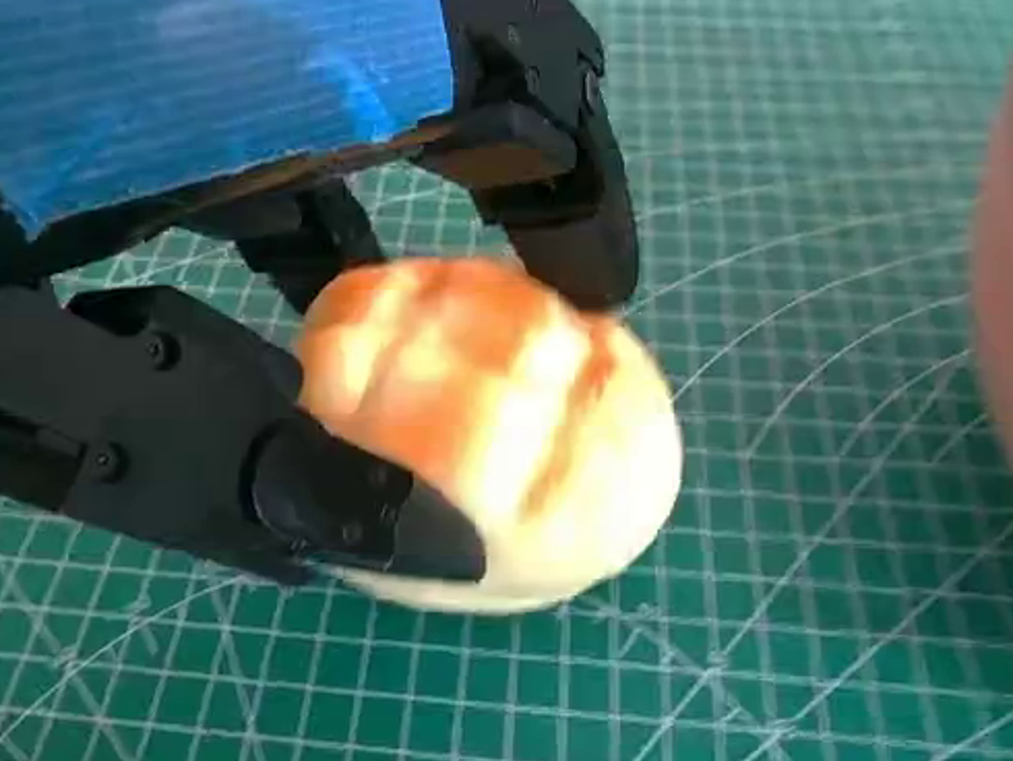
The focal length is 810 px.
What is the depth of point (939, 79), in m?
0.269
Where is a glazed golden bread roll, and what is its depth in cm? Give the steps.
Position in the image: (459, 369)
Opposite edges: (462, 260), (525, 608)
Apparent span = √((525 − 462)² + (608 − 260)²) = 354 px
Real span ≈ 6.5 cm
Depth = focal length × real span ÷ apparent span = 810 × 6.5 ÷ 354 = 14.9 cm
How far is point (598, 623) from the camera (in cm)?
16.2
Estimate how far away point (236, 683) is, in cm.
15.6
